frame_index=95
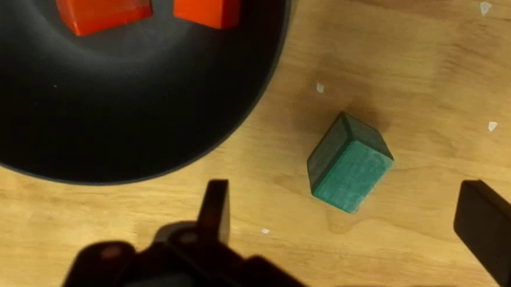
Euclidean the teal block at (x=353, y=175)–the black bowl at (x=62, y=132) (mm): 148
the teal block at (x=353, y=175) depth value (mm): 220
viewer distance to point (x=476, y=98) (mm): 237
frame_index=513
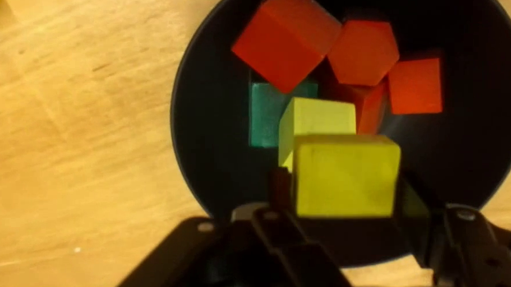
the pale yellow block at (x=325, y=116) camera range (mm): 206
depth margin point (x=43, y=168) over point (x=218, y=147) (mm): 77
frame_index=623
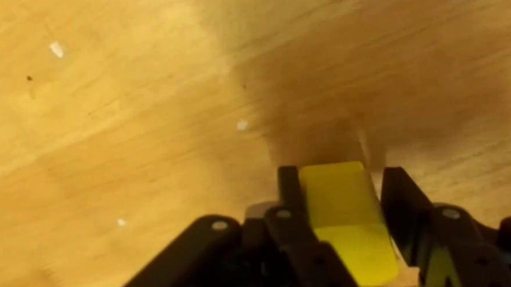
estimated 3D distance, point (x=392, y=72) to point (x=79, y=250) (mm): 180
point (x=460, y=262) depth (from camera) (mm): 93
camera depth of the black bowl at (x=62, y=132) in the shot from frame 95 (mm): 213
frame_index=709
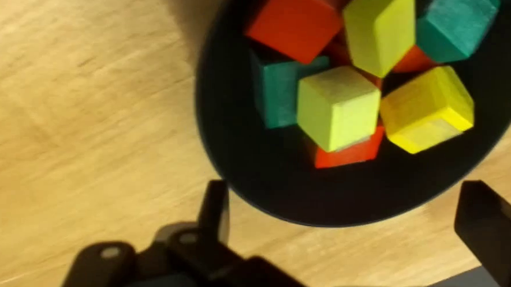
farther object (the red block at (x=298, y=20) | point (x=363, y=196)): point (x=363, y=196)
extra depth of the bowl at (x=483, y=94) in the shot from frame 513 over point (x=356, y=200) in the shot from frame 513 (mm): 70
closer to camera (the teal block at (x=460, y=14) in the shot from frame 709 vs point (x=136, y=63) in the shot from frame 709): teal block at (x=460, y=14) in the shot from frame 709
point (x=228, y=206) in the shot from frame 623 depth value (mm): 204
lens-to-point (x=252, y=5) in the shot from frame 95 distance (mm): 193
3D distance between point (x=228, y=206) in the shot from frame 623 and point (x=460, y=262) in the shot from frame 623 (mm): 126
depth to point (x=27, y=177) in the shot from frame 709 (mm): 282
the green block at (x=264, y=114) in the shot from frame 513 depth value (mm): 236
